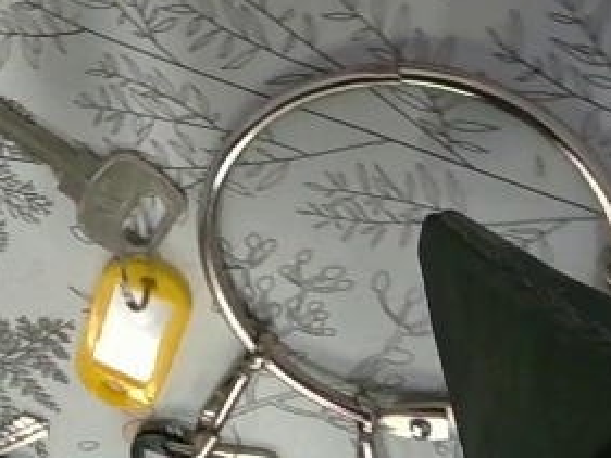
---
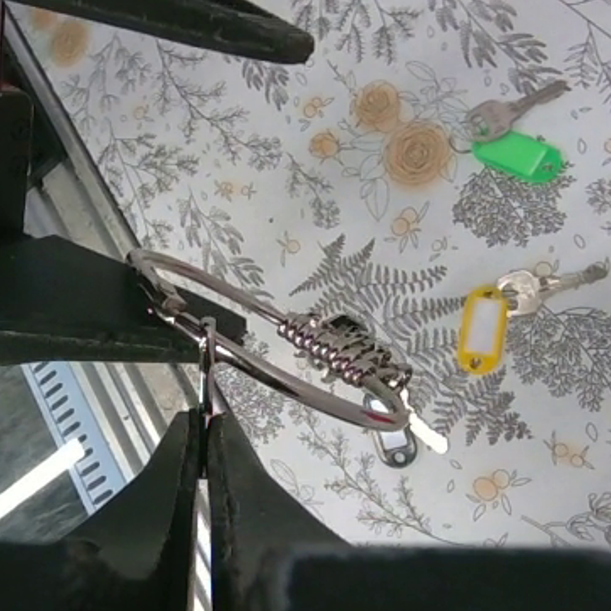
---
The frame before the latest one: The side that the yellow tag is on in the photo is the left.
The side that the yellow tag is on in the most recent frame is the right.
